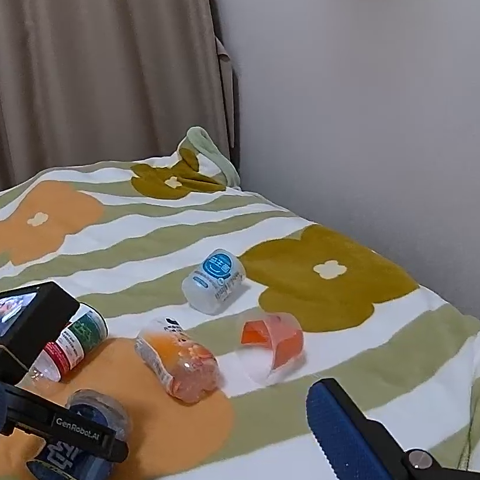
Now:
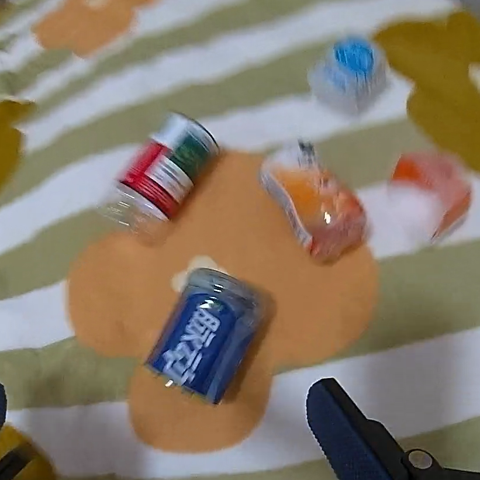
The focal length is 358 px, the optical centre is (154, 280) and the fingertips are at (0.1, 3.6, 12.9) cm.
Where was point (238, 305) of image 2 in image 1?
[113, 417]
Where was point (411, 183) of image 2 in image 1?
[257, 342]
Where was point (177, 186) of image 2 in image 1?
[72, 351]
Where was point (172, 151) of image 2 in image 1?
[72, 323]
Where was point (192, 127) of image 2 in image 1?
[89, 310]
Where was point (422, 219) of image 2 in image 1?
[268, 365]
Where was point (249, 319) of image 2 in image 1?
[123, 430]
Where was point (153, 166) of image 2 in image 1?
[56, 334]
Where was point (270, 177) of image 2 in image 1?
[142, 341]
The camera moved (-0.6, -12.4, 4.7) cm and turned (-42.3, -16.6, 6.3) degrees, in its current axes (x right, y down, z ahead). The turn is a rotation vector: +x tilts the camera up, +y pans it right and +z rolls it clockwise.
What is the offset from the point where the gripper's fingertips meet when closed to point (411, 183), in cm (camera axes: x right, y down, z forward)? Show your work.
Same point in image 1: (257, 342)
Lens distortion: too large to triangulate
Estimated depth ≈ 22.7 cm
Right of the camera ≈ 20.9 cm
Down from the camera ≈ -7.9 cm
Offset = (right, down, depth) - fingertips = (20.9, -7.9, 22.7) - (0.1, 3.6, 12.9) = (20.8, -11.5, 9.8) cm
Between the fingers? no
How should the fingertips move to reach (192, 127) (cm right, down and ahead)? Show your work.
Same point in image 1: (89, 310)
Lens distortion: too large to triangulate
Estimated depth ≈ 30.6 cm
Right of the camera ≈ 3.5 cm
Down from the camera ≈ -14.0 cm
Offset = (right, down, depth) - fingertips = (3.5, -14.0, 30.6) - (0.1, 3.6, 12.9) = (3.4, -17.6, 17.7) cm
Between the fingers? no
